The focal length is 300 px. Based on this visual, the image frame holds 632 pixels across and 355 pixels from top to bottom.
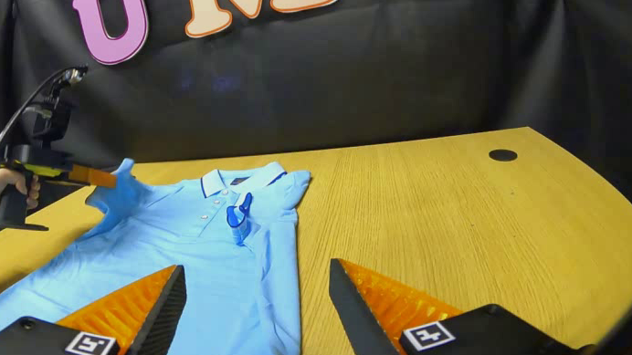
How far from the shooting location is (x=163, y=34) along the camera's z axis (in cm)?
55.1

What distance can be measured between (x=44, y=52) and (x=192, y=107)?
0.640 metres

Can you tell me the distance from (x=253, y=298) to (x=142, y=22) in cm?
72.2

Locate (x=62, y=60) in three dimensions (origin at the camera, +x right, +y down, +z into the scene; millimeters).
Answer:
(-771, -396, 578)

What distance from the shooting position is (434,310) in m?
0.099

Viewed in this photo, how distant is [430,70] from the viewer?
547 millimetres

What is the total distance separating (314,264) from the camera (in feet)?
1.004

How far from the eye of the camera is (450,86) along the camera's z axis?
0.558 meters

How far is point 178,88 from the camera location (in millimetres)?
621

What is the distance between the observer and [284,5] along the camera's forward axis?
0.516 meters

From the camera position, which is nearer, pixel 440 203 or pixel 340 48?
pixel 440 203

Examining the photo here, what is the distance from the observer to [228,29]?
54.7 cm

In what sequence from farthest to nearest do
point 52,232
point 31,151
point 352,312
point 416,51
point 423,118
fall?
1. point 423,118
2. point 416,51
3. point 52,232
4. point 31,151
5. point 352,312

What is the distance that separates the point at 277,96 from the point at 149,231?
0.415m

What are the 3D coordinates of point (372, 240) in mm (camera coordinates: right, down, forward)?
(67, 83, 331)

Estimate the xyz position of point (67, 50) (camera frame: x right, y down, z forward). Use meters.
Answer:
(-0.741, -0.425, 0.563)

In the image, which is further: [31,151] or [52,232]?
[52,232]

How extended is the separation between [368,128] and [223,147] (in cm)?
35.6

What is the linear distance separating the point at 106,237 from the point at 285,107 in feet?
1.544

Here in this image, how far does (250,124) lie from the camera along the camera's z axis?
2.158 ft

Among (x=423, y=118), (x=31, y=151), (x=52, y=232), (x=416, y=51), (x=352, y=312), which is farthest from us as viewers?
(x=423, y=118)

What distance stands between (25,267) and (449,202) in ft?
2.138

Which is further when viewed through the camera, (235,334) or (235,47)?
(235,47)
